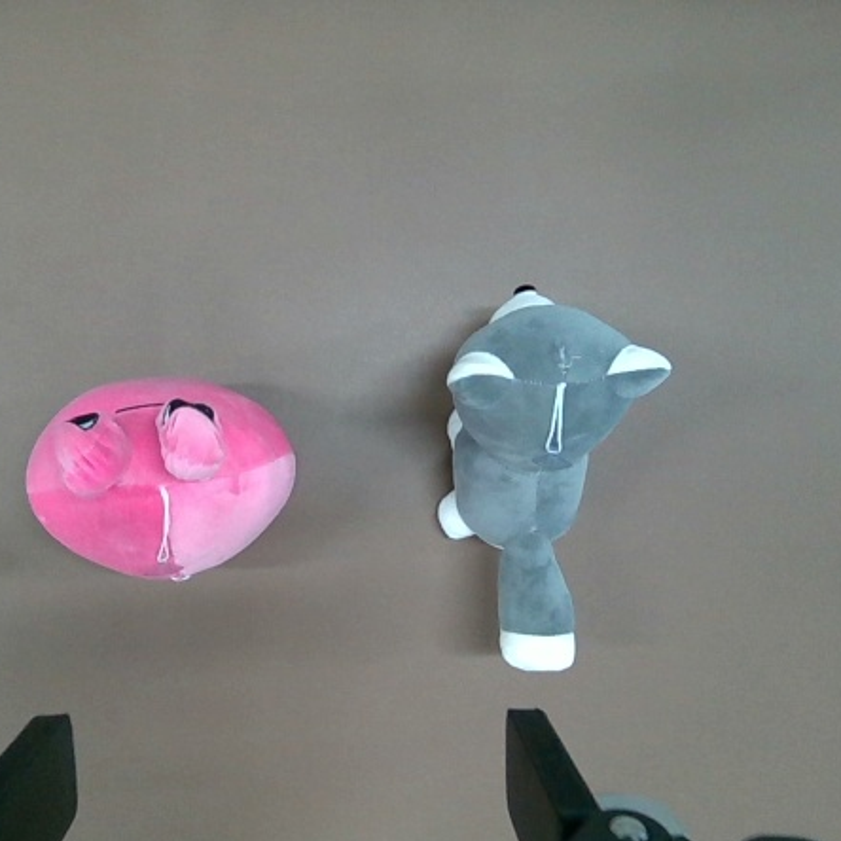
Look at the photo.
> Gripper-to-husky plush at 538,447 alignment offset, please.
Right: 144mm, up: 29mm
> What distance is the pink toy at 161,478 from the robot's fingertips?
314mm
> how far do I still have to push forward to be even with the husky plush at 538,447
321mm
